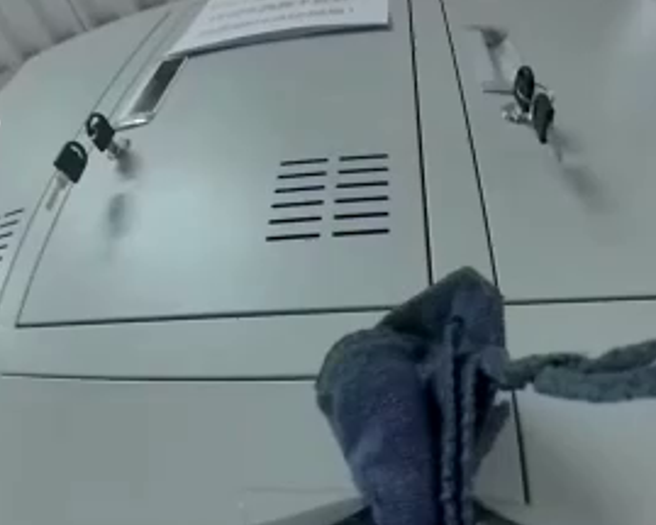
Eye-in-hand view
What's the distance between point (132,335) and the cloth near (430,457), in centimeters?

approx. 17.4 centimeters

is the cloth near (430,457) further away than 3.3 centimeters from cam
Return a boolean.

true

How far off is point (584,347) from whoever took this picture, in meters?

approx. 0.138 meters

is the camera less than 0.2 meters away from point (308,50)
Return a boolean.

false

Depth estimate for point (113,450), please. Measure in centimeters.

approx. 16.4 centimeters

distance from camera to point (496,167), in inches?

approx. 8.0 inches

